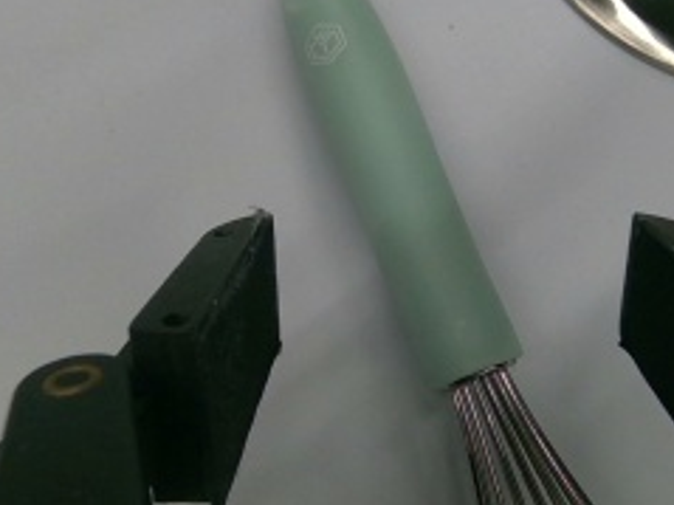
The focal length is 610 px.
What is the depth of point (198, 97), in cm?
17.0
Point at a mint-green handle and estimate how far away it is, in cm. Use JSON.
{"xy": [351, 66], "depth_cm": 14.7}
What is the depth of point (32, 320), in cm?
15.5
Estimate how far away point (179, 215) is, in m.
0.162
